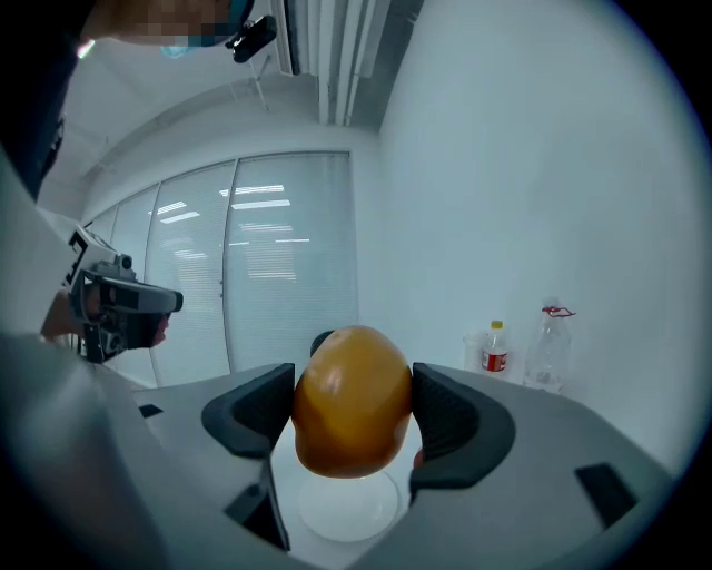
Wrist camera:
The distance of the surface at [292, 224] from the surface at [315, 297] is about 2 ft.
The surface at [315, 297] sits 4 ft from the camera.
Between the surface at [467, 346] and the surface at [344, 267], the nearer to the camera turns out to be the surface at [467, 346].
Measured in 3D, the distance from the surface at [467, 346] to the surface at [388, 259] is 3 ft.
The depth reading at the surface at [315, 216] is 4 ft.
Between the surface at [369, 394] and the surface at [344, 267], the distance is 4 ft.
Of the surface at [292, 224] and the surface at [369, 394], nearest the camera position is the surface at [369, 394].
